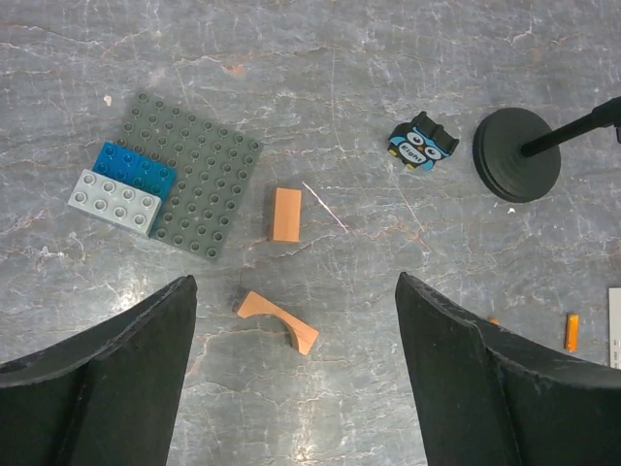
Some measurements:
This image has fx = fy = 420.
**Question:** Depth to the dark grey baseplate at (205, 184), please. Roughly is fine. Tell me briefly.
**Answer:** The depth is 393 mm.

**Question:** How far is the orange block at (285, 215) from the blue owl tile at (422, 141)? Roughly is fine. Tell me briefly.
**Answer:** Looks like 152 mm.

**Question:** Please report the distance between the lens and the black stand at (515, 155). Roughly is fine. Tell me briefly.
**Answer:** The camera is 487 mm from the black stand at (515, 155).

**Question:** Along the viewing direction, how far away is the surface at (520, 110)? Roughly is fine. Tell me briefly.
**Answer:** Depth: 498 mm.

**Question:** Can you estimate how far the blue brick at (135, 170) is from the surface at (504, 396)? Roughly is fine. Tell me briefly.
**Answer:** Close to 347 mm.

**Question:** Let me know the depth of the blue brick at (135, 170). Roughly is fine. Tell me briefly.
**Answer:** The blue brick at (135, 170) sits about 355 mm away.

**Question:** Distance of the orange block at (285, 215) from the lens? Roughly is fine. Tell me briefly.
**Answer:** Maybe 394 mm.

